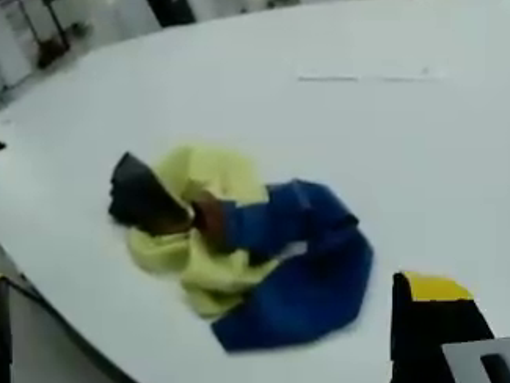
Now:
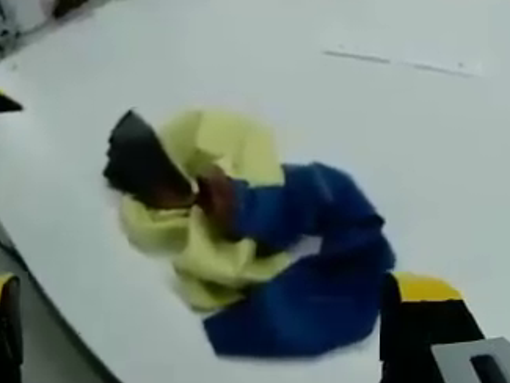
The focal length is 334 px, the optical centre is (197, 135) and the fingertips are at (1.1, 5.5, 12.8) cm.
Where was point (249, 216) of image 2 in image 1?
[240, 231]
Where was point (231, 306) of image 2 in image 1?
[233, 310]
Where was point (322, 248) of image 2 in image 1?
[308, 250]
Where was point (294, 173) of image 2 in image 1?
[276, 191]
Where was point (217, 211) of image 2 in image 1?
[211, 229]
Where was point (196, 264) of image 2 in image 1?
[199, 276]
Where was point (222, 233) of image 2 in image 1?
[217, 247]
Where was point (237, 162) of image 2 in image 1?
[225, 186]
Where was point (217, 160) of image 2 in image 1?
[207, 187]
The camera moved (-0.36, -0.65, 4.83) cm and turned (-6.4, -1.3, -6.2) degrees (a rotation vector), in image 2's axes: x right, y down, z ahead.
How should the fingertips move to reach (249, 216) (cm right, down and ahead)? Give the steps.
Match in image 1: (240, 231)
Lens distortion: small
Without the rotation = (240, 231) rotated by (6.4, 1.3, 6.2) degrees = (238, 196)
Parallax in y = 196 - 216 = -20 px
Pixels from centre = 196 - 135 = 61 px
Depth = (focal length * move down - pixels from centre * move ahead) / parallax = (334 * (-0.65) - 61 * 4.83) / (-20) = (-217.1 - 294.63) / (-20) = -511.73 / (-20) = 25.6 cm
Right of the camera ≈ 4.1 cm
Down from the camera ≈ 6.4 cm
From the fingertips = (right, down, depth) - fingertips = (4.1, 6.4, 25.6) - (1.1, 5.5, 12.8) = (3.0, 0.9, 12.8) cm
Is that point where the fingertips would close? no
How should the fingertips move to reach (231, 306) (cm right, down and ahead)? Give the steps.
Match in image 1: (233, 310)
Lens distortion: too large to triangulate
Depth ≈ 24.6 cm
Right of the camera ≈ 2.7 cm
Down from the camera ≈ 14.0 cm
From the fingertips = (right, down, depth) - fingertips = (2.7, 14.0, 24.6) - (1.1, 5.5, 12.8) = (1.6, 8.5, 11.8) cm
Is that point where the fingertips would close? no
